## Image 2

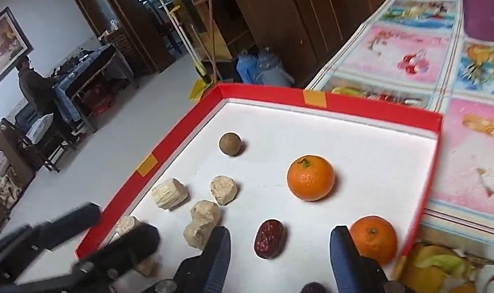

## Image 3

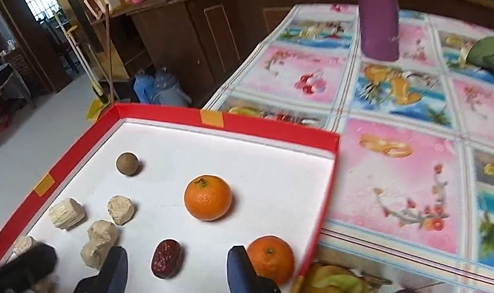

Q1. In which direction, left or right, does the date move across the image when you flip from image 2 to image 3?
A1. Left.

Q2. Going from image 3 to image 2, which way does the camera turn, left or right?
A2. Left.

